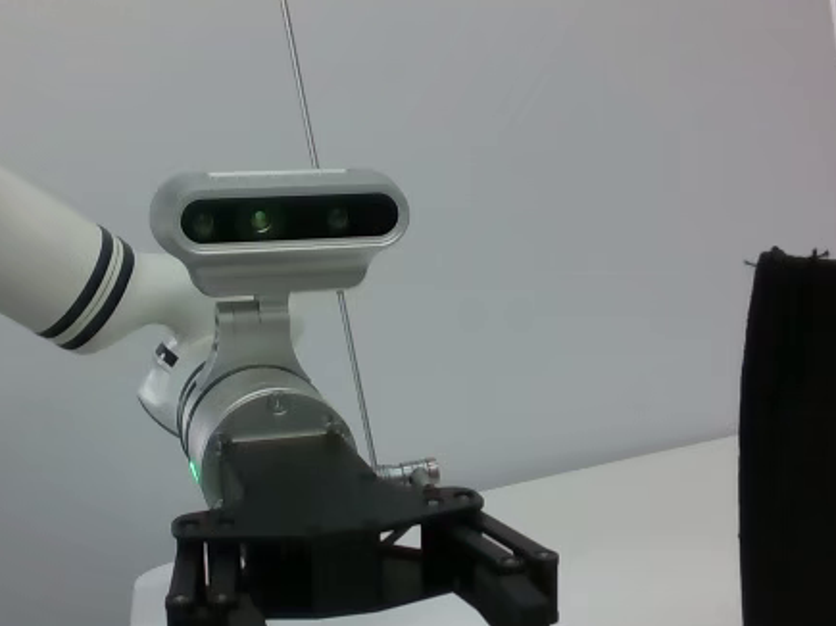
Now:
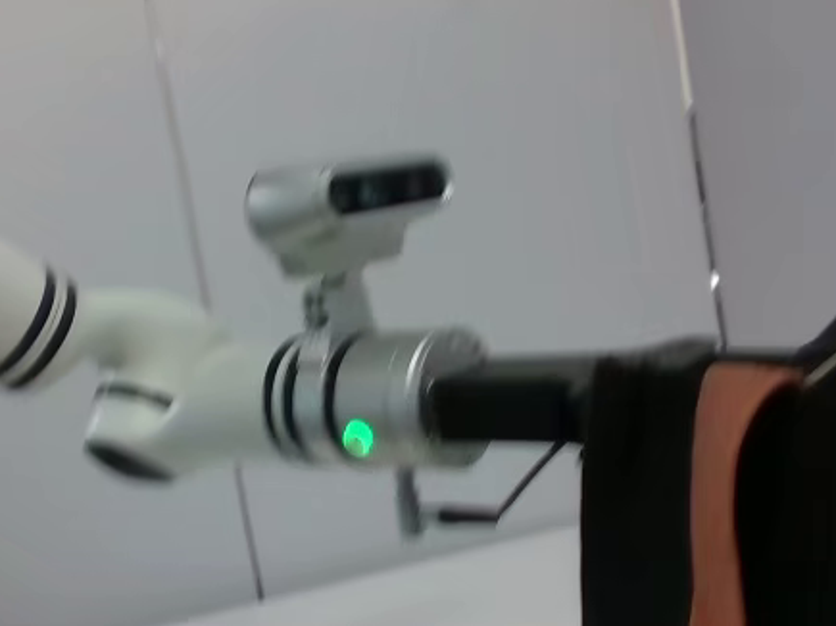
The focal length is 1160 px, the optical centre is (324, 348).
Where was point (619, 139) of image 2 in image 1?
[758, 47]
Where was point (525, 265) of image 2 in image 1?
[654, 181]
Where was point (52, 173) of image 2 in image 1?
[175, 91]
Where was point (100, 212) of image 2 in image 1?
[222, 130]
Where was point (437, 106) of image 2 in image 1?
[564, 15]
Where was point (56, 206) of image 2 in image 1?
[179, 124]
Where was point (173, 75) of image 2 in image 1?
out of view
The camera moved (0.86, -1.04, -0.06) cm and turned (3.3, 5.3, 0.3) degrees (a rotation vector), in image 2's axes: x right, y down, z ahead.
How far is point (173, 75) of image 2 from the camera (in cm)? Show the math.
In image 1: out of view, so can't triangulate
Depth ≈ 85.2 cm
